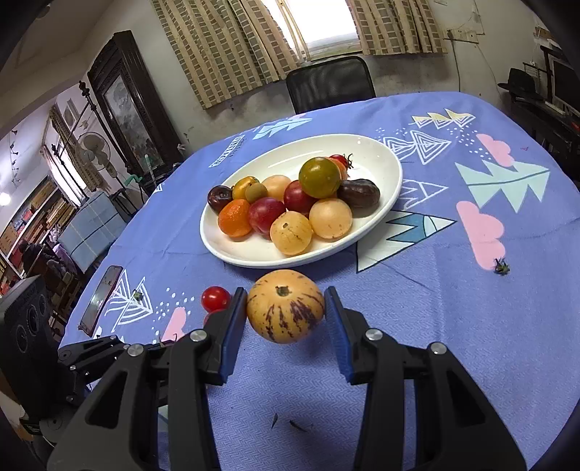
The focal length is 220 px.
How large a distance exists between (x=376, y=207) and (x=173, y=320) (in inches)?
9.95

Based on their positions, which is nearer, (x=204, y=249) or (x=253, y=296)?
(x=253, y=296)

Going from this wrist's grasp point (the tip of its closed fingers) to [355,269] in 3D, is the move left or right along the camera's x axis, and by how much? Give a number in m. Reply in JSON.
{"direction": "right", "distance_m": 0.058}

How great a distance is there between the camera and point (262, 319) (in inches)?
4.20

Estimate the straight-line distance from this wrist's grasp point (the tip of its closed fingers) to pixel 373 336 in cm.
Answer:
6.3

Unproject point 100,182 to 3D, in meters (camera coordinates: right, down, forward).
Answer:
(-2.494, -0.732, 2.132)

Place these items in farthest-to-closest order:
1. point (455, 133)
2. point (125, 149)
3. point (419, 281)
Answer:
point (125, 149), point (455, 133), point (419, 281)

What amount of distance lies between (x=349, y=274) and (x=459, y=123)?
1.160ft

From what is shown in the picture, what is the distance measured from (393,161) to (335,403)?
240 mm

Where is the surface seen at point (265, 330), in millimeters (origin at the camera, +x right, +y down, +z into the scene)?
(-11, 48, 107)

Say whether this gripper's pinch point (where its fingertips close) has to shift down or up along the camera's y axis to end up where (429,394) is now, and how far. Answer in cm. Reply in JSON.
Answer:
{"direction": "down", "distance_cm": 1.7}

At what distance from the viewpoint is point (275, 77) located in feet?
3.207

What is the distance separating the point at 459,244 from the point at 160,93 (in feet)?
6.204

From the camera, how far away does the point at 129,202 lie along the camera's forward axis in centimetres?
212.8

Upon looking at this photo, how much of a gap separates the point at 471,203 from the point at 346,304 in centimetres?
17.4

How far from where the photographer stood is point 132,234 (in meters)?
0.428

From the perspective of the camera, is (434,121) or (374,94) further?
(374,94)

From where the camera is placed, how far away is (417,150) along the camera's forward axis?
0.877ft

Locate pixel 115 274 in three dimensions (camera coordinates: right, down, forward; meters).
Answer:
(-0.339, 0.074, 0.338)

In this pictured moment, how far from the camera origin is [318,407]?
11.6 centimetres

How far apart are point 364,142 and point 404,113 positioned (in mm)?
195

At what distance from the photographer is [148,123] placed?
1.231m

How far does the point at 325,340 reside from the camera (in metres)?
0.151

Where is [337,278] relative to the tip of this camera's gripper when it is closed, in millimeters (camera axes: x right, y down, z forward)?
(42, -1, 58)

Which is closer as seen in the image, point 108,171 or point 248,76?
point 248,76

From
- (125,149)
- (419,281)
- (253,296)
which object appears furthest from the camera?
(125,149)

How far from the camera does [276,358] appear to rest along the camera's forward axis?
154 mm
